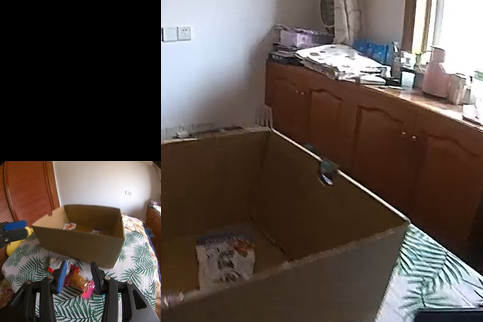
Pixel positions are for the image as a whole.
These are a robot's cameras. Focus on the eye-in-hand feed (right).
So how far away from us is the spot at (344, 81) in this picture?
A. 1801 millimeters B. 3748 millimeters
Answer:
A.
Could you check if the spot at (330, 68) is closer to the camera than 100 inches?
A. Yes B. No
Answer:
A.
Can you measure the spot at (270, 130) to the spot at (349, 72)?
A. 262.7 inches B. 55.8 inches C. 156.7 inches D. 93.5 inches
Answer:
B.
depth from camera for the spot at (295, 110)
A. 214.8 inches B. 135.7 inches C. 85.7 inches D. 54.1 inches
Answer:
C.
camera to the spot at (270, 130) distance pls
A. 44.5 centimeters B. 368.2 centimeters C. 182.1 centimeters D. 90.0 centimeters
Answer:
A.
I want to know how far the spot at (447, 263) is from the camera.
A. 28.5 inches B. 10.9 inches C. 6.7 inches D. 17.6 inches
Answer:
D.
